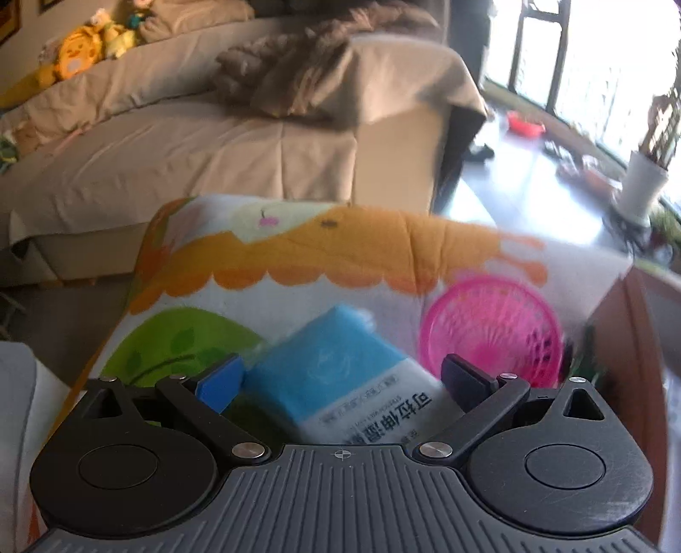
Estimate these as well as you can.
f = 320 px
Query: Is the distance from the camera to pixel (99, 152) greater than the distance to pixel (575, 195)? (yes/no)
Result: no
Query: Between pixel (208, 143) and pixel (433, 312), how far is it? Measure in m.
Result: 0.672 m
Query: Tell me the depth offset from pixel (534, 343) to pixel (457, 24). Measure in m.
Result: 0.630 m
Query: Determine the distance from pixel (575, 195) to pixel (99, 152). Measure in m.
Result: 2.202 m
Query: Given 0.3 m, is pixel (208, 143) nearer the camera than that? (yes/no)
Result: no
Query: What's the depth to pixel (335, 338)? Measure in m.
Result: 0.144 m
